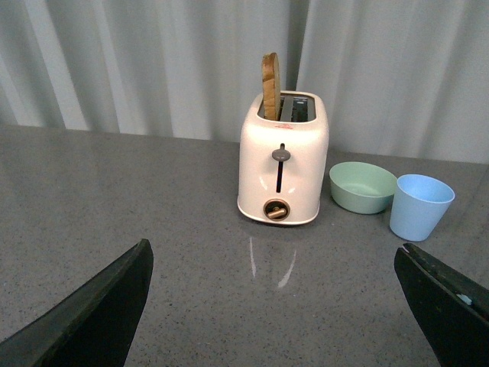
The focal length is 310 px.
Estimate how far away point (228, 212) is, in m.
0.518
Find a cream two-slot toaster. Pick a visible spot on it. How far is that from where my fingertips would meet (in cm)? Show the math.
Where the fingertips would meet: pixel (270, 252), depth ≈ 10.2 cm
Cream two-slot toaster: pixel (283, 153), depth ≈ 38.9 cm
Forward = object depth − fingertip depth = 38.9 − 10.2 = 28.7 cm
Right of the fingertips ≈ 4.1 cm
Down from the fingertips ≈ -6.5 cm
Total distance = √(forward² + right² + down²) = √(28.7² + 4.1² + (-6.5)²) = 29.7 cm
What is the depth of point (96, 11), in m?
0.634
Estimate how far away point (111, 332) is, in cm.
7.6
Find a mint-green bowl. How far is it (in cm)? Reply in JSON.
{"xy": [362, 186], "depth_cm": 58.6}
